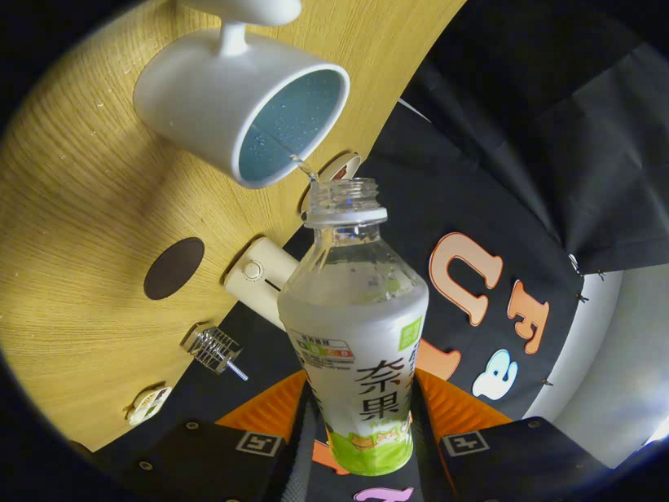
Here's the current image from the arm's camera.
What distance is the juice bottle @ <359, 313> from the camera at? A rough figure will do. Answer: About 8 cm
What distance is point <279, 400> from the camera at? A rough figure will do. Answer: About 10 cm
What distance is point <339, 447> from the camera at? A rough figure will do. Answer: About 12 cm
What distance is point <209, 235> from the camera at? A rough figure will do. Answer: About 36 cm
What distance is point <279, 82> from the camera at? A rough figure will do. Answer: About 9 cm
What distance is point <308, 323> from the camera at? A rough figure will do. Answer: About 8 cm
